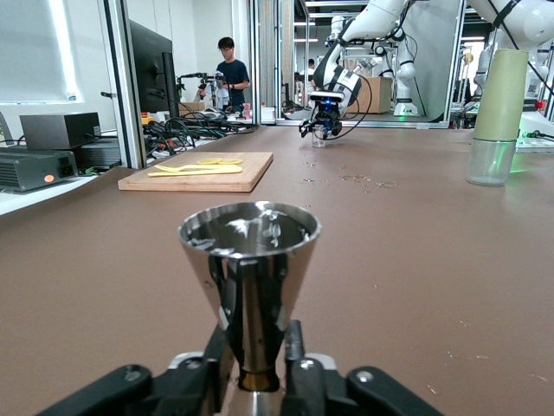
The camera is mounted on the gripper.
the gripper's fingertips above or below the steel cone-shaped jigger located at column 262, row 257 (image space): below
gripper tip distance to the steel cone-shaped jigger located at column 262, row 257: 3.3 inches
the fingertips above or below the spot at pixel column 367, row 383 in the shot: above
